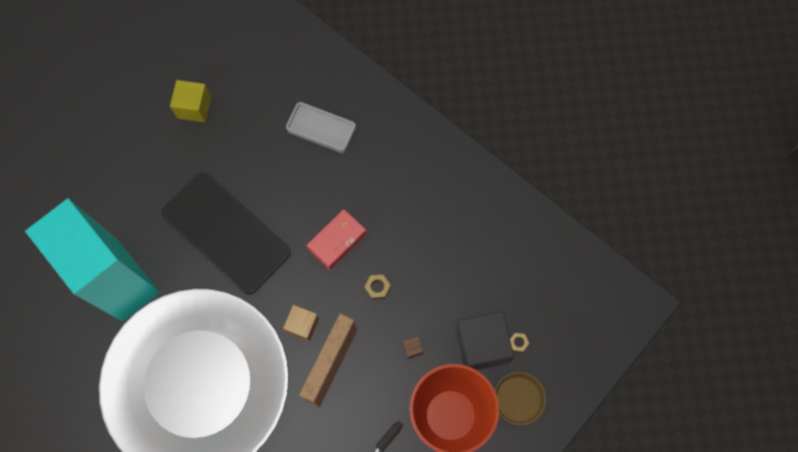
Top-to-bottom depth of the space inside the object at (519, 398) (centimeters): 1.1
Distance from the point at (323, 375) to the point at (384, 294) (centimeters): 12.8
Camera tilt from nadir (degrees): 17
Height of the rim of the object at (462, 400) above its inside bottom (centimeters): 8.6
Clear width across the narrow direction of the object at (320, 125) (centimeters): 3.6
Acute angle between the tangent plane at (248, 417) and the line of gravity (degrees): 69
